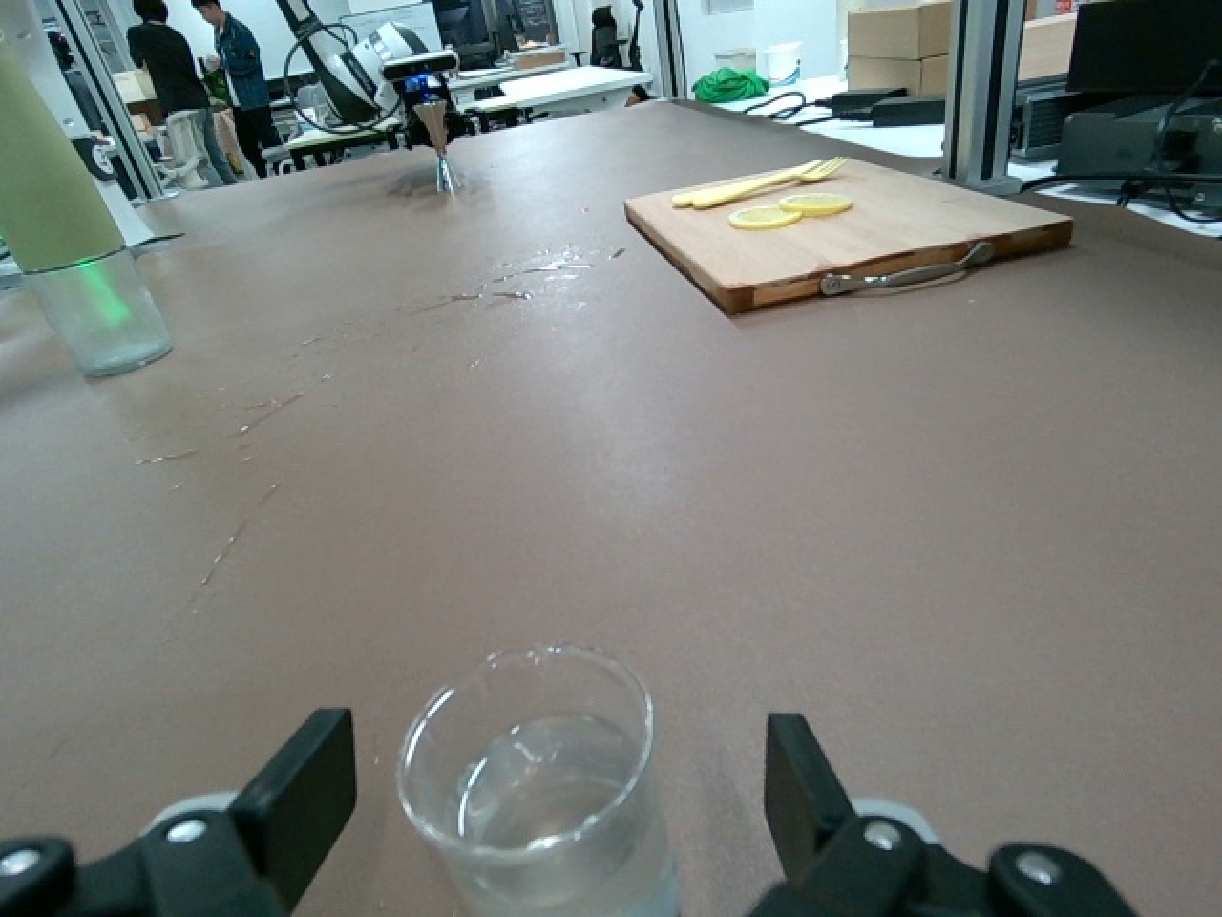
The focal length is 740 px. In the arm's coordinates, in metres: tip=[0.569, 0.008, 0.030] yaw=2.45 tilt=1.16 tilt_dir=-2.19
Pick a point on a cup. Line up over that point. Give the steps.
Cup: at (527, 755)
Spot straight below the gripper: (593, 820)
Offset right in the image: about -0.018 m
Offset up in the image: about 0.022 m
Image right, in the arm's axes = (cos(yaw), sin(yaw)) = (cos(2.45), sin(2.45)) = (-0.770, 0.638)
Image up, in the arm's axes = (-sin(yaw), cos(yaw)) = (-0.638, -0.770)
Move = offset right * image right + offset up * image up = -0.018 * (-0.770, 0.638) + 0.022 * (-0.638, -0.770) = (0.000, -0.028) m
New position = tip + move = (0.569, 0.008) + (0.000, -0.028) = (0.569, -0.020) m
Distance to move = sqrt(0.000^2 + (-0.028)^2) = 0.028 m
Already lined up (within 0.02 m)? 0.028 >= 0.02, so no
